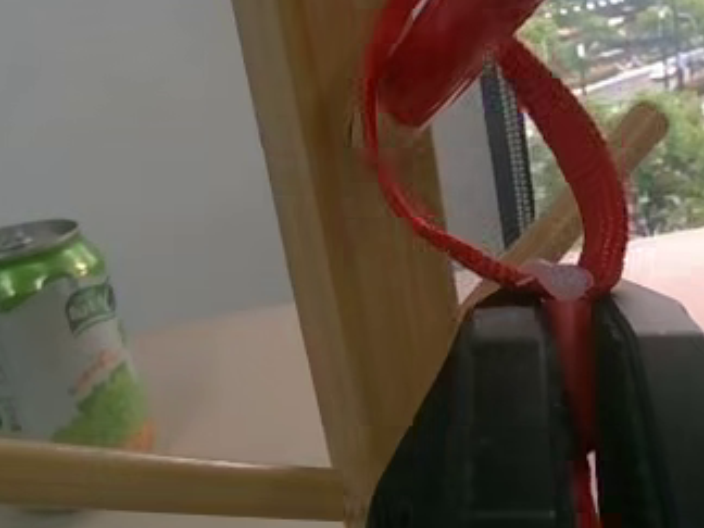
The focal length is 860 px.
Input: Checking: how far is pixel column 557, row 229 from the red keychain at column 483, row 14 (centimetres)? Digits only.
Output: 7.7
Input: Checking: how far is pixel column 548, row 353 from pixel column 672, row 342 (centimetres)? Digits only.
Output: 1.1
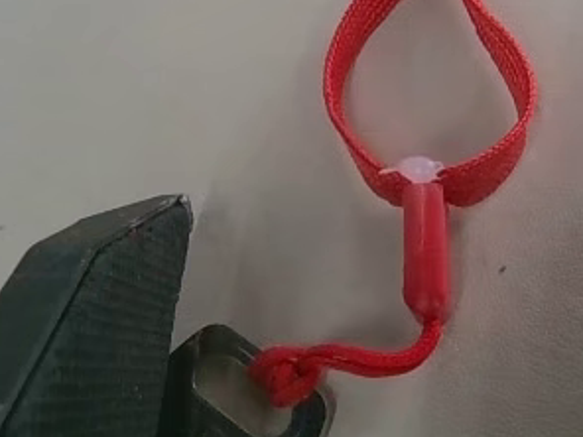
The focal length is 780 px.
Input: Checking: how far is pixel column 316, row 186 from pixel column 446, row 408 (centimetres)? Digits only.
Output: 3.6
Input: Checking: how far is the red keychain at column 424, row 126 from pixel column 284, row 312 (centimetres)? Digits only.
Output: 3.3
